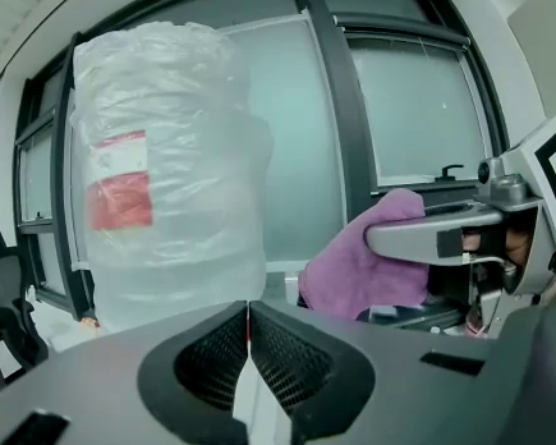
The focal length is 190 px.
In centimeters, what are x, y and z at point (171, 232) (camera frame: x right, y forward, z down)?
(-10.1, 16.7, 1.0)

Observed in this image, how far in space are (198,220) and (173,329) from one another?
0.123 meters

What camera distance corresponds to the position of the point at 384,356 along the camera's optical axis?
0.189 ft

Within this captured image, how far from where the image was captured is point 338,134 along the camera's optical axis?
703mm

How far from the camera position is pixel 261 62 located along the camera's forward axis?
0.722 metres

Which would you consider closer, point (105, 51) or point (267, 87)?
point (105, 51)

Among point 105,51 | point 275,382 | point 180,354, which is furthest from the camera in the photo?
point 105,51

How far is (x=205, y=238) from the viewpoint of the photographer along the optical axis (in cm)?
18.5

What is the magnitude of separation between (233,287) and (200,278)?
0.046m

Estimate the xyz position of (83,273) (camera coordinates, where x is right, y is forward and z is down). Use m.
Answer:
(-1.240, 0.868, 0.364)

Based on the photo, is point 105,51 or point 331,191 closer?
point 105,51

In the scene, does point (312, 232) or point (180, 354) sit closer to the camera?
point (180, 354)

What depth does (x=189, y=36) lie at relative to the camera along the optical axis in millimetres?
146

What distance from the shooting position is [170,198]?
163 millimetres

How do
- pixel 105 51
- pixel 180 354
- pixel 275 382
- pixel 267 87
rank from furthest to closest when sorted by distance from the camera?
pixel 267 87, pixel 105 51, pixel 275 382, pixel 180 354

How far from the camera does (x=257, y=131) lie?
0.768 ft

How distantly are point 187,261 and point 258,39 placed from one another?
106.1 cm

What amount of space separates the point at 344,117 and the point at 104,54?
75.1 centimetres

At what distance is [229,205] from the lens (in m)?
0.202

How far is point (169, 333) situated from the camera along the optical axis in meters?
0.068

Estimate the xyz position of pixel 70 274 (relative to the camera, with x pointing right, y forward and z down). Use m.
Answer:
(-1.273, 0.787, 0.363)

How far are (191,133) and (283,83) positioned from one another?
2.556ft

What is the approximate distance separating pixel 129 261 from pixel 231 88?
0.223 m
